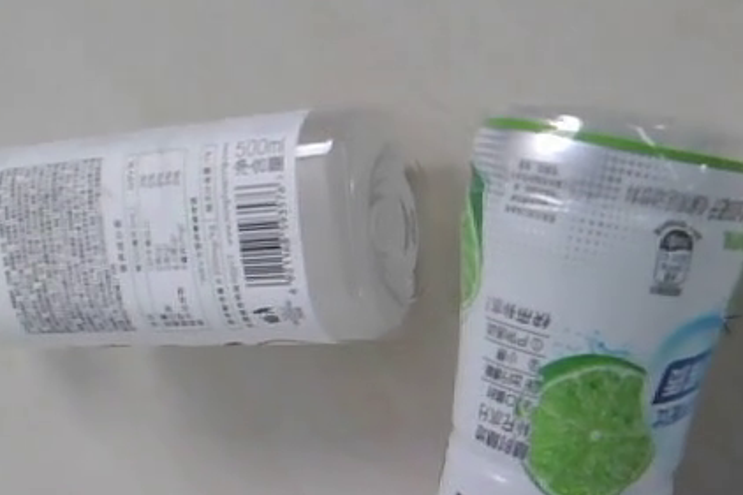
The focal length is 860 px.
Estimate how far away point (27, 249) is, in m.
0.241
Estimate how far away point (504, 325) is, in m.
0.196
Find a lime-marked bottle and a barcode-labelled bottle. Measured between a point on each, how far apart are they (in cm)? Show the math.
Lime-marked bottle: pixel (594, 439), depth ≈ 19.5 cm
Barcode-labelled bottle: pixel (182, 228), depth ≈ 22.2 cm
Gap in the image plane ≈ 11.4 cm
Depth gap = 22.2 - 19.5 = 2.7 cm
Total distance = √(gap in the image plane² + depth gap²) = √(11.4² + 2.7²) = 11.7 cm
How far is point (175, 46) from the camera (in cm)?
29.1
